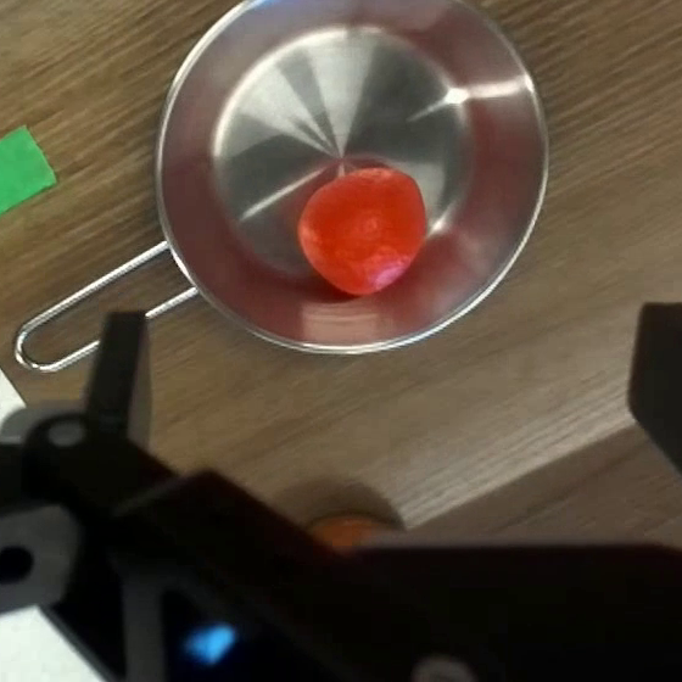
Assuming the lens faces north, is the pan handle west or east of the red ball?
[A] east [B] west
[B] west
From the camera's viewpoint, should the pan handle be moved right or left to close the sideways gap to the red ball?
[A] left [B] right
[B] right
